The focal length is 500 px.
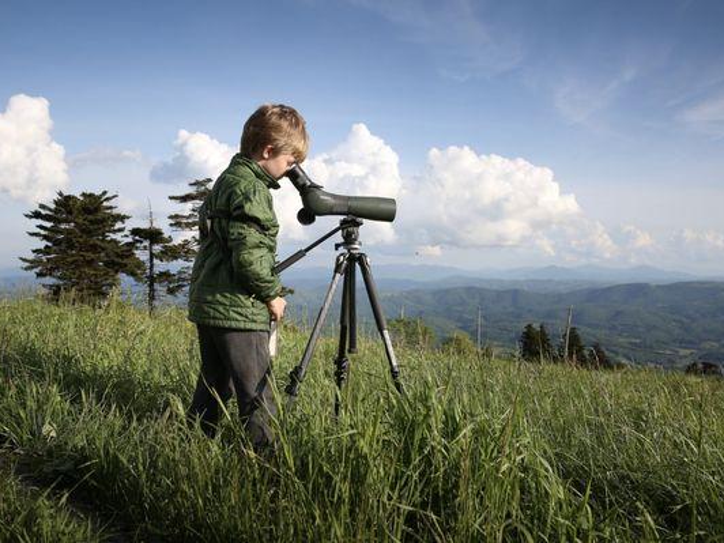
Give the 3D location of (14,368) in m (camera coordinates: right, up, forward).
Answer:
(-3.12, -0.87, 4.43)

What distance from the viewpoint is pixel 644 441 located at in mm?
3301

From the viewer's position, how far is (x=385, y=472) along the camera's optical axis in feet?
7.91

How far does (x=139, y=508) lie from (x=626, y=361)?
7620 mm

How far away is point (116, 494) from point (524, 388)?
11.4ft

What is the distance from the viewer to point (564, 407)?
428cm

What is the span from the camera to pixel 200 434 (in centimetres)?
278

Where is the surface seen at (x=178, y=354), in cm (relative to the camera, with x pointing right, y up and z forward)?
(-205, -93, 557)

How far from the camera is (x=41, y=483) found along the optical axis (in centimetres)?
302

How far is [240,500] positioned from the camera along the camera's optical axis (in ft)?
7.76

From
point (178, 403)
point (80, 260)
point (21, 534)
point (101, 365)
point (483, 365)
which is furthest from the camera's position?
point (80, 260)

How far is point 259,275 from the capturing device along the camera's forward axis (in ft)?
10.2

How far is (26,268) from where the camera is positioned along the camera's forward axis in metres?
33.0

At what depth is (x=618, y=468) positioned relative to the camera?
303 cm

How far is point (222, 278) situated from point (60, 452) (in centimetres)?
155

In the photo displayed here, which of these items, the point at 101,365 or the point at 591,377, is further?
the point at 591,377

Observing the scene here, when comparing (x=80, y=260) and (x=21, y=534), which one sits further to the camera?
(x=80, y=260)

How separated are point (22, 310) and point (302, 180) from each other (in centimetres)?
644

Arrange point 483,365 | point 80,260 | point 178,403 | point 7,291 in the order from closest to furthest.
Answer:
point 178,403 → point 483,365 → point 7,291 → point 80,260

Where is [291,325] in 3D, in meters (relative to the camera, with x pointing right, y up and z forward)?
(-1.28, -1.00, 9.12)

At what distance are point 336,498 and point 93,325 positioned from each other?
548cm

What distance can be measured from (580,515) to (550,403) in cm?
248

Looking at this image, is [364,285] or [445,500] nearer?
[445,500]
